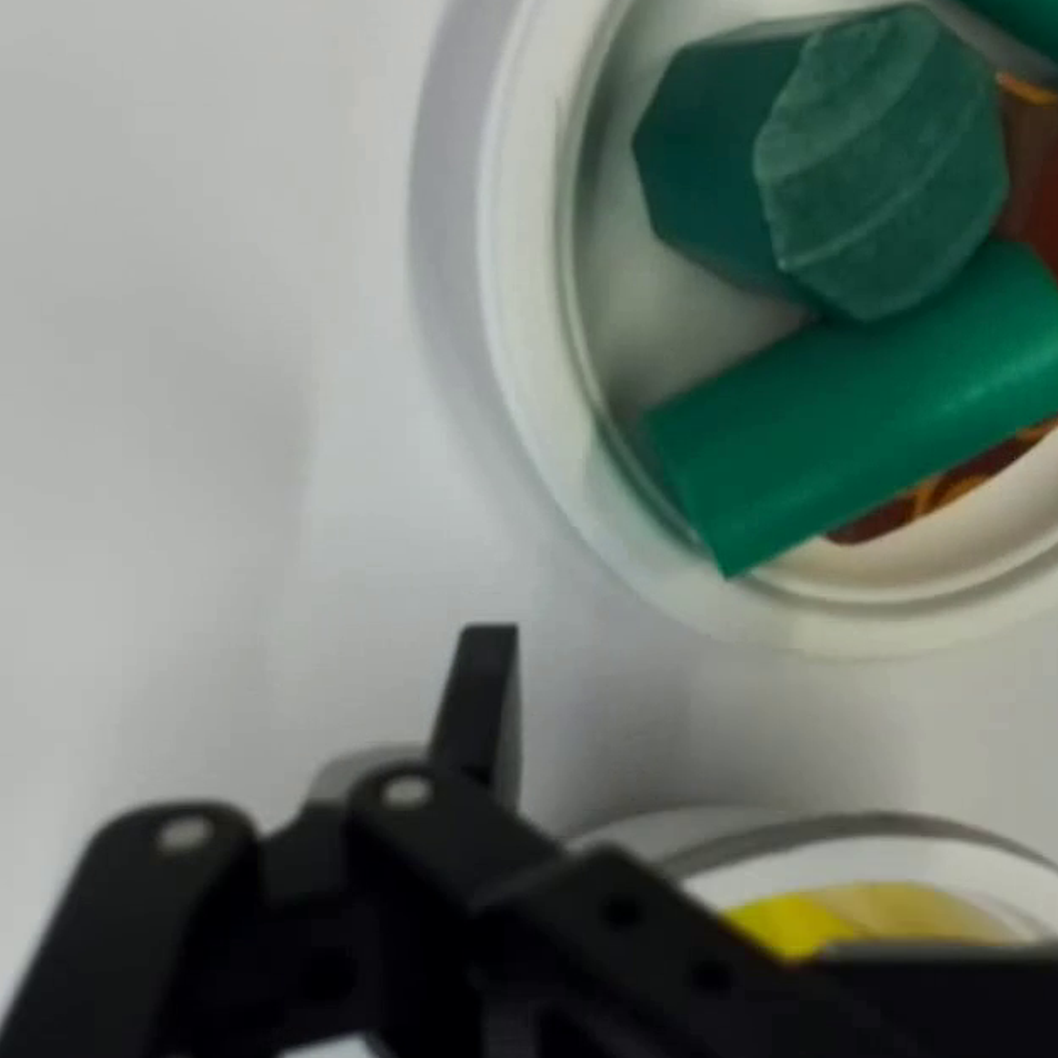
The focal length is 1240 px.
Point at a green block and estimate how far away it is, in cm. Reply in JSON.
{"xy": [816, 143], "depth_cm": 15.9}
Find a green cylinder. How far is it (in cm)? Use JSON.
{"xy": [854, 410], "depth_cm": 18.4}
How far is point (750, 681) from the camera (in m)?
0.23
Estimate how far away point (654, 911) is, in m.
0.09
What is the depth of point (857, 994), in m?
0.09
